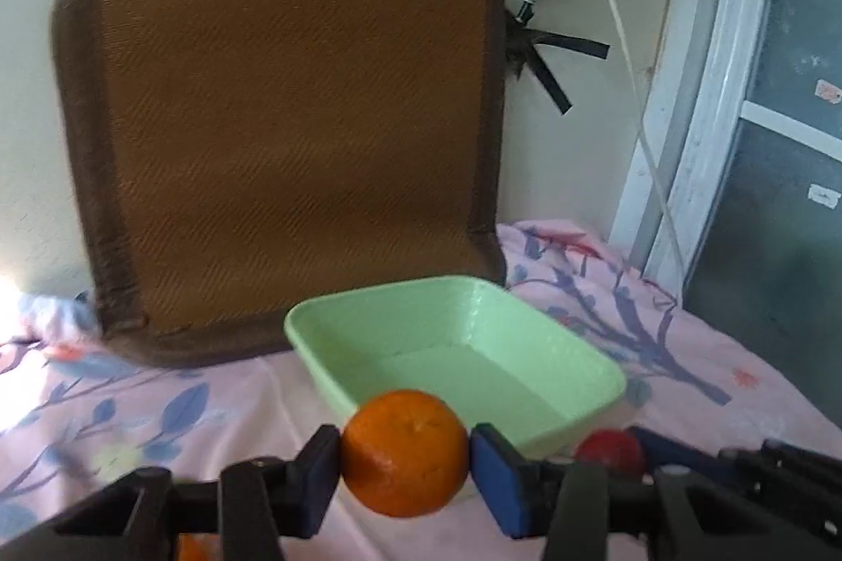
<question>Does the round orange mandarin appear to the left or to the right of the pink tree-print cloth @ [48, 429] in the frame?</question>
<answer>right</answer>
<question>Would you say the round orange mandarin is wider than 75 millimeters?</question>
<answer>nope</answer>
<question>To head to the brown woven seat cushion @ [281, 148], should the pale green rectangular plastic tub @ [582, 370] move down or up in the image?</question>
<answer>up</answer>
<question>Thinking about the pink tree-print cloth @ [48, 429], would the brown woven seat cushion @ [281, 148] need to go farther away from the camera or closer to the camera to end up in the same spot?</question>
<answer>closer</answer>
<question>If the robot picked up the pink tree-print cloth @ [48, 429] and carried it to the round orange mandarin, would that object end up farther from the camera or closer to it than where it started?</question>
<answer>closer</answer>
<question>In terms of the image's left and right, which way does the round orange mandarin go to reach the pale green rectangular plastic tub @ [582, 370]?</question>
<answer>right</answer>
